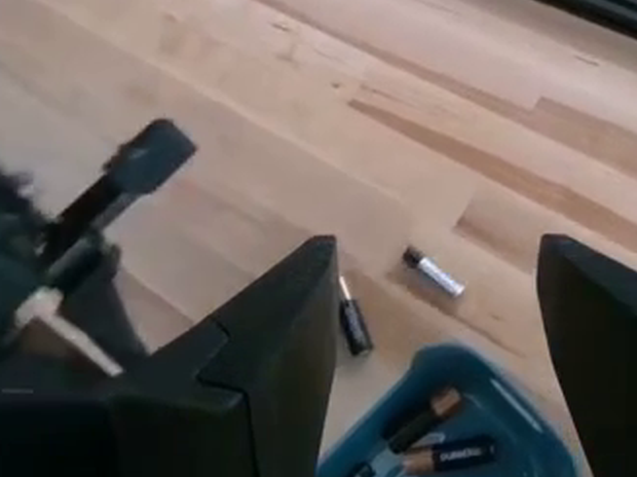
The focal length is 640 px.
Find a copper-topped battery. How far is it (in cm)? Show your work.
Location: (417, 423)
Edges: (388, 443), (459, 395)
Span in pixels = sqrt((459 - 388)^2 + (443 - 395)^2) = 86 px
Physical span ≈ 4.7 cm
Depth = focal length * physical span / span in pixels = 640 * 4.7 / 86 = 35.0 cm
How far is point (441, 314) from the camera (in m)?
0.39
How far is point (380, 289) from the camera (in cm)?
39.7
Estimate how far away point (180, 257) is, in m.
0.43
